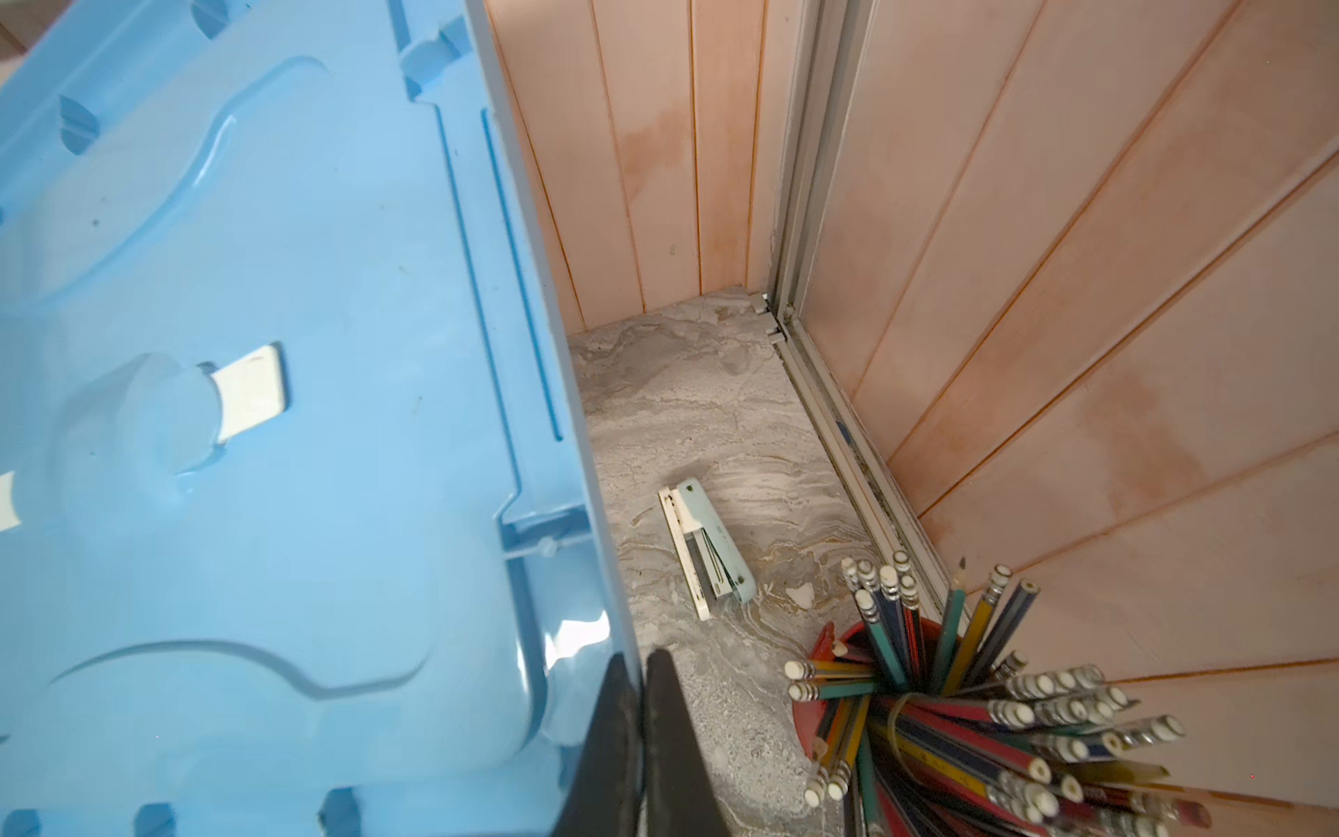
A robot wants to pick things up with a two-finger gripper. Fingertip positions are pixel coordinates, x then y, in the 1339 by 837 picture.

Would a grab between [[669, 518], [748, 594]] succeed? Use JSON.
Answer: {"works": false, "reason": "too_narrow"}

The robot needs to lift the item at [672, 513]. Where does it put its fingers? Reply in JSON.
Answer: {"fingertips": [[667, 562], [740, 533]]}

